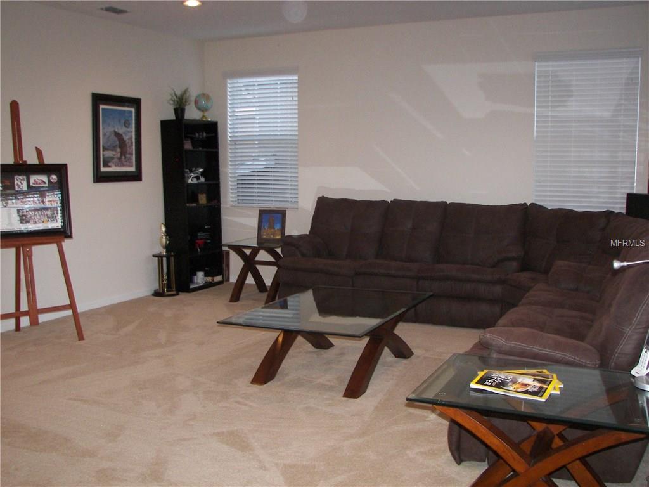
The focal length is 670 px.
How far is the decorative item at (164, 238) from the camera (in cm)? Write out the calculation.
Edge pixels: (163, 222), (163, 255)
Actual span ~ 33.4 cm
Span in the image = 255 - 222 = 33 px
Depth = focal length * actual span / span in the image = 670 * 33.4 / 33 = 678.1 cm
